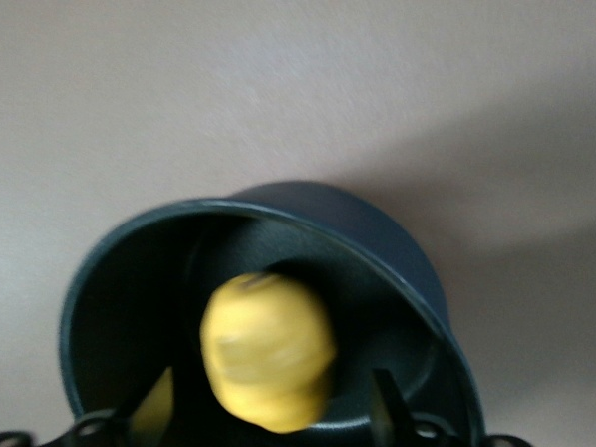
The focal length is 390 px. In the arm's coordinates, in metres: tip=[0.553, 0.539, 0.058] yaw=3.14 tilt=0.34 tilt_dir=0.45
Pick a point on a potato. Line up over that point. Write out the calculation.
Potato: pixel (268, 351)
Where the gripper would land: (273, 380)
Gap right in the picture ≈ -0.003 m
Gap up in the picture ≈ 0.012 m
Picture right, in the arm's axes = (cos(yaw), sin(yaw)) = (cos(3.14), sin(3.14)) = (-1.000, 0.002)
Picture up, in the arm's axes = (-sin(yaw), cos(yaw)) = (-0.002, -1.000)
Move = gap right * picture right + gap up * picture up = -0.003 * (-1.000, 0.002) + 0.012 * (-0.002, -1.000) = (0.003, -0.012) m
Target = tip + move = (0.553, 0.539) + (0.003, -0.012) = (0.556, 0.527) m
Length of the move = sqrt(0.003^2 + (-0.012)^2) = 0.012 m
Lined up before moving (within 0.02 m)? 0.012 < 0.02, so yes
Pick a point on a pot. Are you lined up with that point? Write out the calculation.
Pot: pixel (417, 289)
Where the gripper would land: (273, 380)
Gap right in the picture ≈ 0.055 m
Gap up in the picture ≈ 0.055 m
Picture right, in the arm's axes = (cos(yaw), sin(yaw)) = (cos(3.14), sin(3.14)) = (-1.000, 0.002)
Picture up, in the arm's axes = (-sin(yaw), cos(yaw)) = (-0.002, -1.000)
Move = gap right * picture right + gap up * picture up = 0.055 * (-1.000, 0.002) + 0.055 * (-0.002, -1.000) = (-0.055, -0.055) m
Target = tip + move = (0.553, 0.539) + (-0.055, -0.055) = (0.498, 0.484) m
Length of the move = sqrt((-0.055)^2 + (-0.055)^2) = 0.078 m
Lined up (within 0.02 m)? 0.078 >= 0.02, so no
